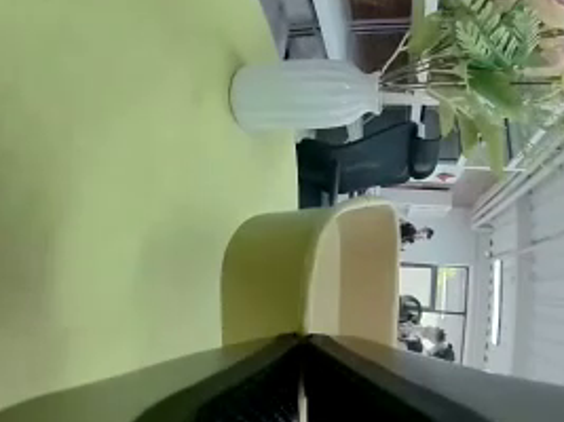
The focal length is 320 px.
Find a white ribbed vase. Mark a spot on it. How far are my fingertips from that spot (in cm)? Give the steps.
Where the fingertips would meet: pixel (319, 334), depth ≈ 11.0 cm
White ribbed vase: pixel (288, 91), depth ≈ 26.8 cm
Ahead = object depth - fingertip depth = 26.8 - 11.0 = 15.8 cm
Right of the fingertips ≈ -1.6 cm
Down from the fingertips ≈ -13.6 cm
Total distance = √(ahead² + right² + down²) = √(15.8² + (-1.6)² + (-13.6)²) = 20.9 cm
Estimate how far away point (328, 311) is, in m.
0.193
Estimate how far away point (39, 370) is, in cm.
11.7
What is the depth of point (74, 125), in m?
0.140
